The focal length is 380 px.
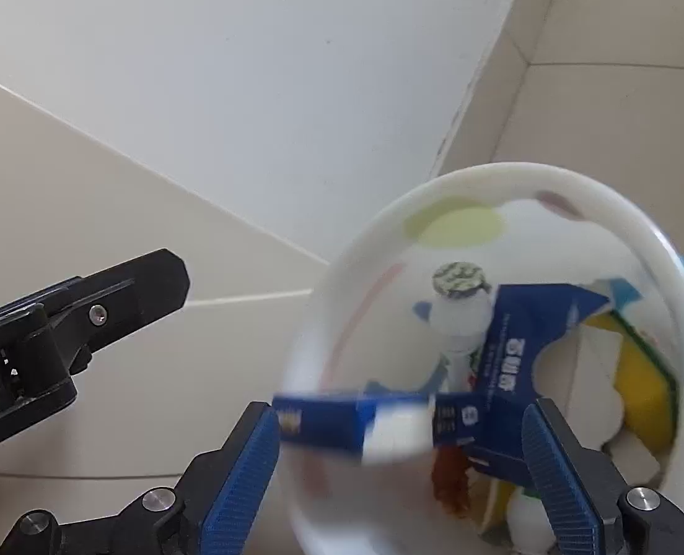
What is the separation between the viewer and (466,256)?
19.3 cm

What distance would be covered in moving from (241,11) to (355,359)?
0.306 m

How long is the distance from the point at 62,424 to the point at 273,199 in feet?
0.860

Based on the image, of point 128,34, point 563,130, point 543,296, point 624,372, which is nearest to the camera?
point 624,372

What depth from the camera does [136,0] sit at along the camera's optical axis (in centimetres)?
25.1

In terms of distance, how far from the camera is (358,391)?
0.221 m

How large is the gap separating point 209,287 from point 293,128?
199 millimetres

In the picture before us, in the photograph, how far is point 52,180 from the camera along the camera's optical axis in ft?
0.563

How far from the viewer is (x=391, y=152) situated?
450mm

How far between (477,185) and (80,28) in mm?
310

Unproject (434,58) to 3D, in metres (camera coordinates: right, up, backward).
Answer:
(0.105, 0.268, -0.451)

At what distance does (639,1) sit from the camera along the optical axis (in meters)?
0.420

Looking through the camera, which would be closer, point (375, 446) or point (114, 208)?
point (375, 446)

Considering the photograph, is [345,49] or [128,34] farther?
[345,49]

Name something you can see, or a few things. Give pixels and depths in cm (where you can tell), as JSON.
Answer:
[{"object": "white trash bin", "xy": [638, 214]}, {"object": "reddish scrap", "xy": [452, 480], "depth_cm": 20.5}, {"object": "larger blue carton", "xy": [520, 344], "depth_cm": 17.4}, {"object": "small blue carton", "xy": [341, 424], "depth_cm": 15.0}, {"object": "yellow sponge", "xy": [644, 387], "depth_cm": 13.8}, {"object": "patterned cap", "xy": [459, 278], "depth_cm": 19.7}]

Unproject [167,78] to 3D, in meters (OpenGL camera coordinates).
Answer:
(-0.146, 0.158, -0.290)

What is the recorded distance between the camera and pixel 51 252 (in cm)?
17.7

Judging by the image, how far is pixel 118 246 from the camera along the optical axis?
20.1cm
